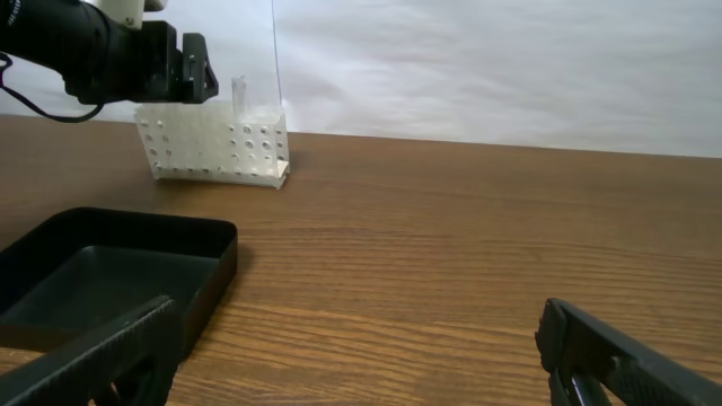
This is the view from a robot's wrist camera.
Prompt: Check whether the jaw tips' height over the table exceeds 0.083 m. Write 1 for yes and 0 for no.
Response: 1

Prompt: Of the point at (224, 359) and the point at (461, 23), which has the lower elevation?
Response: the point at (224, 359)

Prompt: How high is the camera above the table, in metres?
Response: 0.248 m

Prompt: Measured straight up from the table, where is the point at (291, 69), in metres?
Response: 0.106 m

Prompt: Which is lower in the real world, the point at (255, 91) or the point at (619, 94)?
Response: the point at (255, 91)

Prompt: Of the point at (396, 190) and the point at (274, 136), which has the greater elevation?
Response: the point at (274, 136)

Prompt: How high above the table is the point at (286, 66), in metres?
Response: 0.110 m

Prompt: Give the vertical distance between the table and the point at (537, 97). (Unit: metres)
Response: 0.080 m

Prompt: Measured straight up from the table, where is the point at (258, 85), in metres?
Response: 0.077 m

